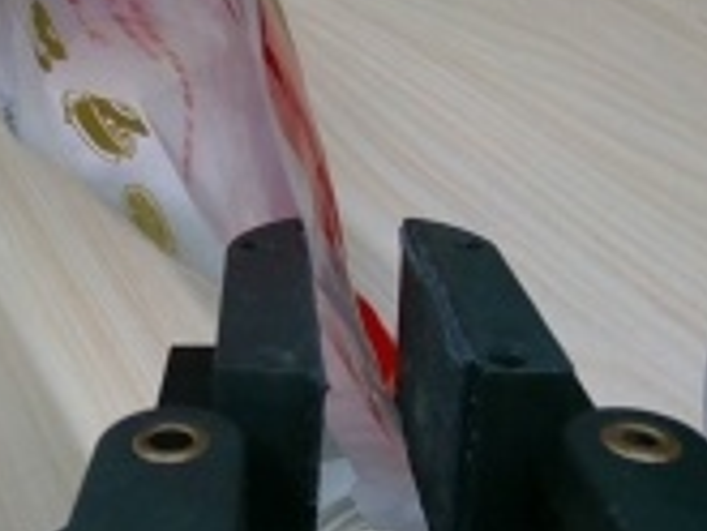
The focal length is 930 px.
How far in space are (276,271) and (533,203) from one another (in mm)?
266

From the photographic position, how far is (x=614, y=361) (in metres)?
0.302

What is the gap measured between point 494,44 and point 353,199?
4.49 inches

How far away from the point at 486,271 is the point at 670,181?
0.280 meters

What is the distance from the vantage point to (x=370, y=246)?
0.342m

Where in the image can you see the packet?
[96,2]

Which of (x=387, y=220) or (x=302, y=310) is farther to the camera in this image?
(x=387, y=220)

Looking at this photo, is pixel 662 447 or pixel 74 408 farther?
pixel 74 408

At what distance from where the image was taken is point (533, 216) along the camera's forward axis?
13.66 inches

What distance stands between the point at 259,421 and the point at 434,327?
0.070 ft

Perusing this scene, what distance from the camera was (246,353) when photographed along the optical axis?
0.079m

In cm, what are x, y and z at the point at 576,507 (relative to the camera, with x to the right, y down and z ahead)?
(1.6, 1.8, 7.1)

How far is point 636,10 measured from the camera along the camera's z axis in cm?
43.2

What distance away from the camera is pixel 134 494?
0.212 ft

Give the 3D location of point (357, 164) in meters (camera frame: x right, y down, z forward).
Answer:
(0.001, -0.040, 0.373)

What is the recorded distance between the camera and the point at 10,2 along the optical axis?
19.6 centimetres

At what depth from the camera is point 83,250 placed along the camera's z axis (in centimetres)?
35.1

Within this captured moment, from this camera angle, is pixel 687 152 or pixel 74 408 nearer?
pixel 74 408
